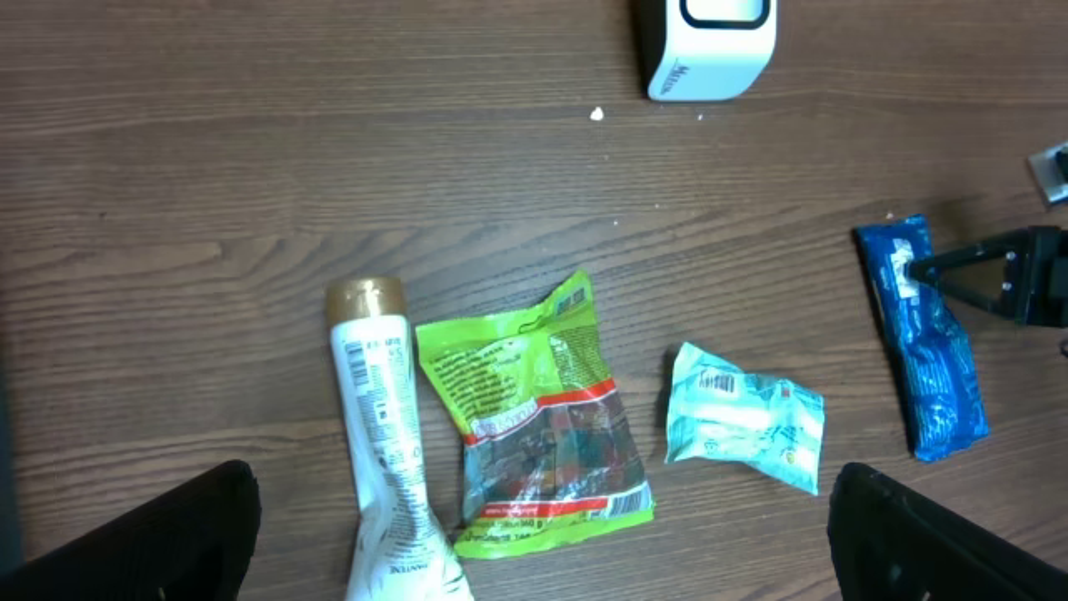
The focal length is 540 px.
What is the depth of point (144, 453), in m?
0.33
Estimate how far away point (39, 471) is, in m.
0.32
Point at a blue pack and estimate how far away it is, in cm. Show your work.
Position in the image: (925, 334)
Edges: (896, 223), (956, 451)
Apparent size = √((956 − 896)² + (451 − 223)²) = 236 px
Physical size ≈ 18.6 cm
Distance from the camera = focal length × physical size ÷ apparent size = 540 × 18.6 ÷ 236 = 42.6 cm
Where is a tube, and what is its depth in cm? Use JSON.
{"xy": [406, 565], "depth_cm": 30.0}
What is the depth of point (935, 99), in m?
0.50
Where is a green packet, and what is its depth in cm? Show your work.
Position in the image: (558, 491)
Edges: (495, 316), (560, 544)
Apparent size = √((560 − 495)² + (544 − 316)²) = 237 px
Physical size ≈ 15.3 cm
Distance from the camera = focal length × physical size ÷ apparent size = 540 × 15.3 ÷ 237 = 34.9 cm
